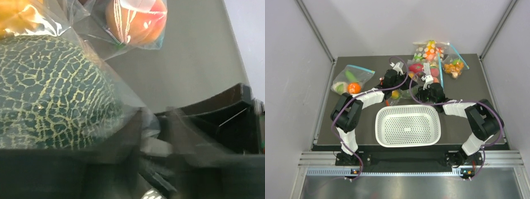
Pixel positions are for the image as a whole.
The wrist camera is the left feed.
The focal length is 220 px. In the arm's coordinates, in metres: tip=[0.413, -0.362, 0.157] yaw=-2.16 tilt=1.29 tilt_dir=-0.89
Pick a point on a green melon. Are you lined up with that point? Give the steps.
Green melon: pixel (37, 94)
Spot straight below the gripper: (70, 126)
Offset right in the picture ≈ -0.069 m
Offset up in the picture ≈ 0.003 m
Picture right, in the arm's axes = (cos(yaw), sin(yaw)) = (cos(-2.16), sin(-2.16)) = (-0.556, -0.831)
Picture up, in the arm's axes = (-sin(yaw), cos(yaw)) = (0.831, -0.556)
Move = offset right × picture right + offset up × picture up = -0.069 × (-0.556, -0.831) + 0.003 × (0.831, -0.556) = (0.041, 0.056) m
Goal = tip + move = (0.413, -0.362) + (0.041, 0.056) = (0.454, -0.306) m
Distance to move = √(0.041² + 0.056²) = 0.069 m
Lined up (within 0.02 m)? 0.069 ≥ 0.02, so no
